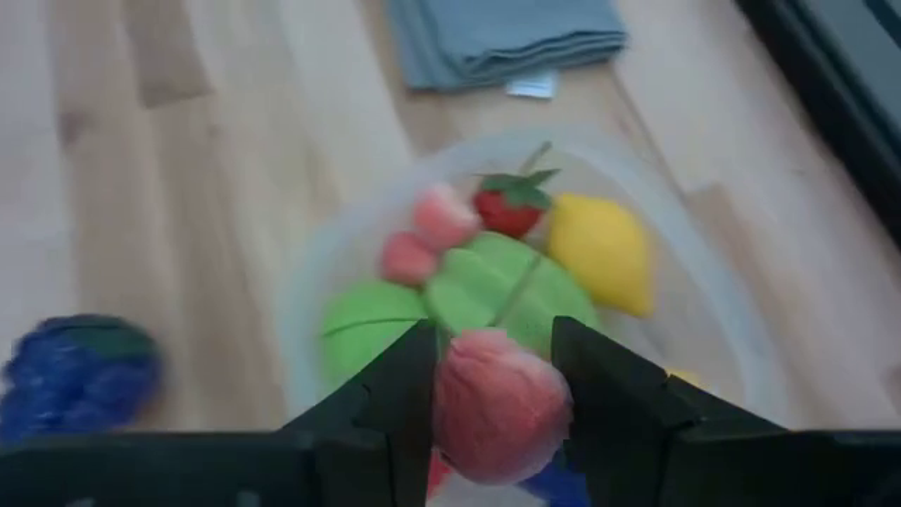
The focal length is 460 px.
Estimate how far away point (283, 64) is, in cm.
26.2
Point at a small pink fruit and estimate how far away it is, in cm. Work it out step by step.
Position in the image: (408, 265)
Endpoints: (382, 252), (436, 266)
Apparent size = √((436 - 382)² + (266 - 252)²) = 56 px
True size ≈ 2.5 cm
Distance = focal length × true size / apparent size = 460 × 2.5 / 56 = 20.5 cm
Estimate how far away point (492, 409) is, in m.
0.087
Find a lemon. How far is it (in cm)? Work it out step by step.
Position in the image: (599, 245)
Endpoints: (547, 249), (651, 260)
Apparent size = √((651 - 547)² + (260 - 249)²) = 105 px
True size ≈ 4.3 cm
Distance = focal length × true size / apparent size = 460 × 4.3 / 105 = 18.8 cm
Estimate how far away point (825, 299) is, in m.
0.231
